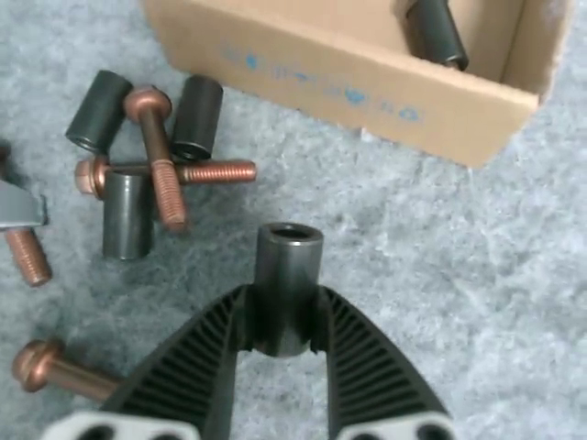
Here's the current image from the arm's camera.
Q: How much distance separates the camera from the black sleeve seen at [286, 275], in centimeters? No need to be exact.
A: 11 centimeters
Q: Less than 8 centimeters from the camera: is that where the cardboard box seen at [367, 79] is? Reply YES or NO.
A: NO
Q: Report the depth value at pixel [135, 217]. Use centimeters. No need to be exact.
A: 16 centimeters
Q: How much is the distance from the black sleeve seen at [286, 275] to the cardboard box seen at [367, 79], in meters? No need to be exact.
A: 0.08 meters
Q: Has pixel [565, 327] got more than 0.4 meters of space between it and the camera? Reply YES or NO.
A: NO
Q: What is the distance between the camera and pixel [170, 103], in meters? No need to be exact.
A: 0.19 meters
